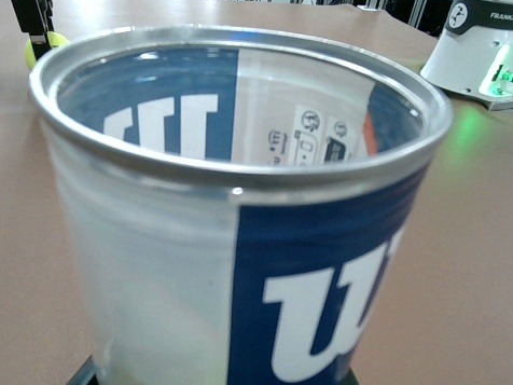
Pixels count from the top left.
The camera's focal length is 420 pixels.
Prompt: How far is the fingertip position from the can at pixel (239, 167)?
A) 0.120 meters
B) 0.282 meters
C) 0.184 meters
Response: A

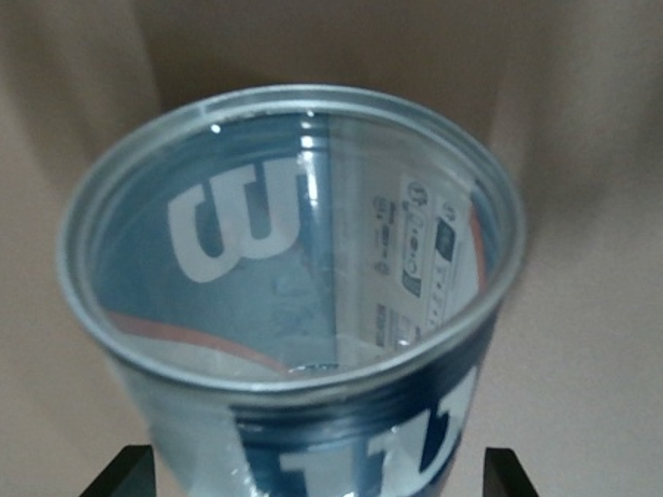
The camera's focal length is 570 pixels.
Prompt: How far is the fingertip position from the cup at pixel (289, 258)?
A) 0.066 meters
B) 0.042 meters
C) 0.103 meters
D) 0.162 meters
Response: A

